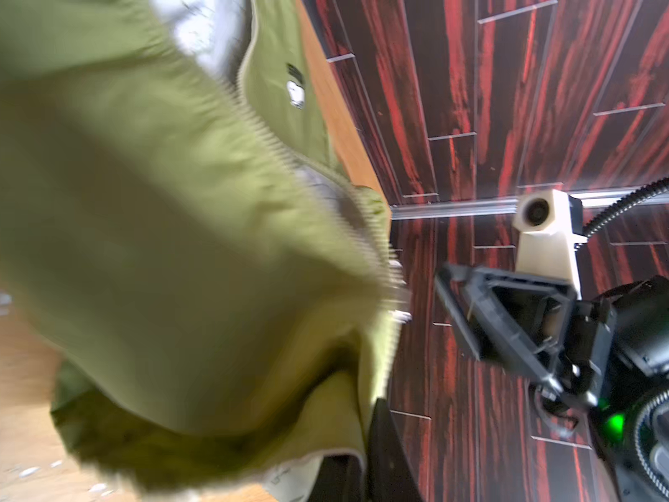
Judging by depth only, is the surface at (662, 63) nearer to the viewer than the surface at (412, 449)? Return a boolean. True
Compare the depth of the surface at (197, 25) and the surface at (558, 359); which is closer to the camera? The surface at (558, 359)
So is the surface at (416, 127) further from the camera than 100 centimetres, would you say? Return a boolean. False
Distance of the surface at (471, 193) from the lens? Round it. 82 centimetres
